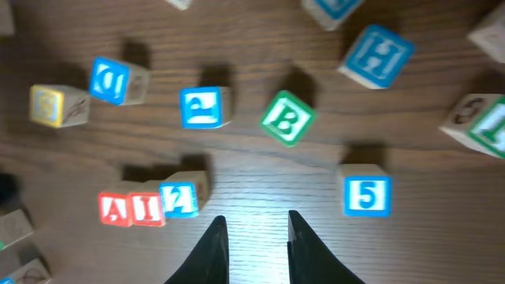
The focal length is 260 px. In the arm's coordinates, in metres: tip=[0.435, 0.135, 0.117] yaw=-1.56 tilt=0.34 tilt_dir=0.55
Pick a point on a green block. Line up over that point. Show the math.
Green block: at (486, 132)
Where the gripper would land: (277, 162)
Error right in the picture ~ 0.131 m
Error up in the picture ~ 0.032 m
Picture right, in the arm's axes = (cos(yaw), sin(yaw)) = (cos(-1.56), sin(-1.56)) = (0.011, -1.000)
Picture up, in the arm's axes = (-sin(yaw), cos(yaw)) = (1.000, 0.011)
Move = error right * picture right + error up * picture up = 0.131 * (0.011, -1.000) + 0.032 * (1.000, 0.011) = (0.033, -0.131) m
New position = tip + move = (0.435, 0.135) + (0.033, -0.131) = (0.468, 0.004) m
Distance to move = sqrt(0.033**2 + (-0.131)**2) = 0.135 m
Lined up already (within 0.02 m)? 0.135 >= 0.02, so no
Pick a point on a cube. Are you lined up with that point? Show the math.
Cube: at (120, 78)
Where the gripper would land: (277, 162)
Error right in the picture ~ -0.118 m
Error up in the picture ~ 0.068 m
Picture right, in the arm's axes = (cos(yaw), sin(yaw)) = (cos(-1.56), sin(-1.56)) = (0.011, -1.000)
Picture up, in the arm's axes = (-sin(yaw), cos(yaw)) = (1.000, 0.011)
Move = error right * picture right + error up * picture up = -0.118 * (0.011, -1.000) + 0.068 * (1.000, 0.011) = (0.067, 0.119) m
New position = tip + move = (0.435, 0.135) + (0.067, 0.119) = (0.502, 0.254) m
Distance to move = sqrt(0.067**2 + 0.119**2) = 0.137 m
Lined up (within 0.02 m)? 0.137 >= 0.02, so no
